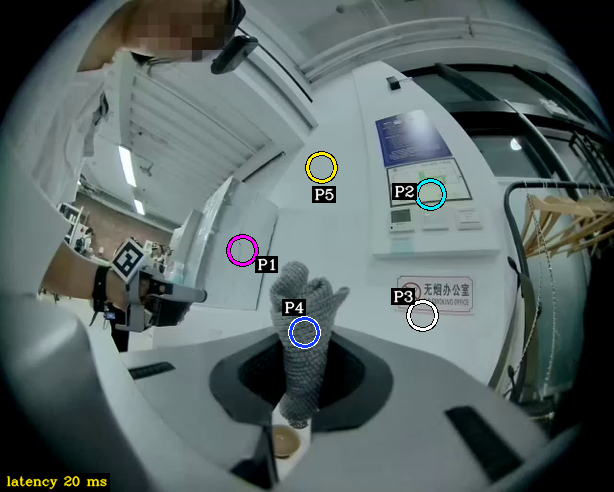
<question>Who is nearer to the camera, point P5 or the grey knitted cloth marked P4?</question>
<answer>The grey knitted cloth marked P4.</answer>
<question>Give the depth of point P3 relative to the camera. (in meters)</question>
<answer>0.349 m.</answer>
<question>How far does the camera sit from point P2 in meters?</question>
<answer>0.402 m.</answer>
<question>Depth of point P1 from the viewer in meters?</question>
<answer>0.726 m.</answer>
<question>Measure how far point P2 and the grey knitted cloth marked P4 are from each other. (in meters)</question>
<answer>0.596 m.</answer>
